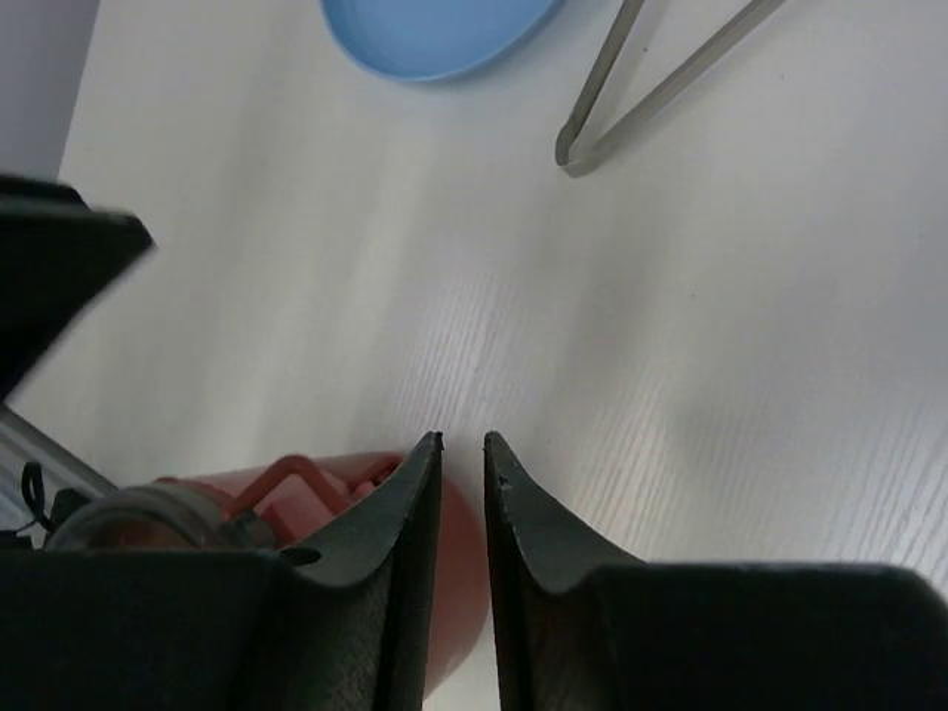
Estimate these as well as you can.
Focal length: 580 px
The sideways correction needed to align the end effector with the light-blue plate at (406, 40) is 4.0 centimeters to the left.
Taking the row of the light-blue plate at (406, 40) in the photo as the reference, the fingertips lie below it.
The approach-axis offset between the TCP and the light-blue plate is 32.9 centimeters.
